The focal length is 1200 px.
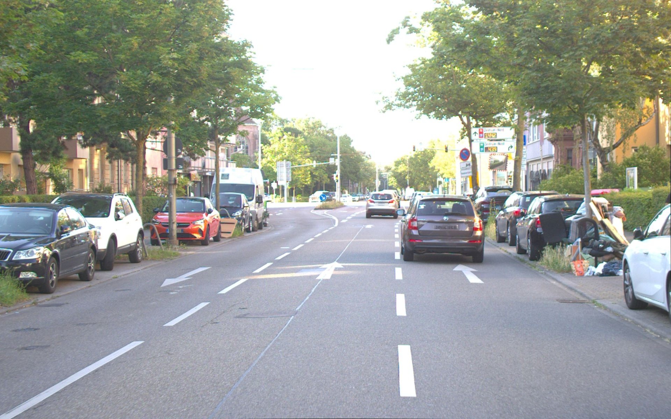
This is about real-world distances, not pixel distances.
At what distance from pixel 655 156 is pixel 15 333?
133ft

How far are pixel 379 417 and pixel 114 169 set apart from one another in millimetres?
66586

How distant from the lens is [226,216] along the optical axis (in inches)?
1489

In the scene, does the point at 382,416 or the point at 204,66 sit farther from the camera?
the point at 204,66

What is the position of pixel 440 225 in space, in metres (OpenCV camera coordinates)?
(2.21, 0.41, 24.61)

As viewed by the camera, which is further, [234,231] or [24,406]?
[234,231]

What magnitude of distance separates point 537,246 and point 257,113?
17375 millimetres

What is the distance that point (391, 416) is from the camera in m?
8.25

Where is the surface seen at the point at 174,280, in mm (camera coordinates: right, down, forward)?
(-2936, 1380, 22111)

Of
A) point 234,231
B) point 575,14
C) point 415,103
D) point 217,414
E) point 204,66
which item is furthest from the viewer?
point 415,103

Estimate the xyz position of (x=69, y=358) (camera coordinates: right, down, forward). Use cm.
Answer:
(-257, 148, 1166)

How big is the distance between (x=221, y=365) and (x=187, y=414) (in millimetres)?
2439

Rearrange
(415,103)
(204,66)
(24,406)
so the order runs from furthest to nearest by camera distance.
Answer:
(415,103), (204,66), (24,406)

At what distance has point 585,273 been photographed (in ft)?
71.6

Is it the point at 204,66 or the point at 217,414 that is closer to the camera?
the point at 217,414

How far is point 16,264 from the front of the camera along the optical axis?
18.8m

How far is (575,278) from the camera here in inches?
857

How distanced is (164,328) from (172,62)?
13811mm

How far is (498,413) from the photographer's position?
8392 millimetres

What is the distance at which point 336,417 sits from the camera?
26.8 ft

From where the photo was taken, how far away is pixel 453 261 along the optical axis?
2634 cm

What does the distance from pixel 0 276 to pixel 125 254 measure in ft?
22.8

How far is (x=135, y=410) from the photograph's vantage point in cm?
844
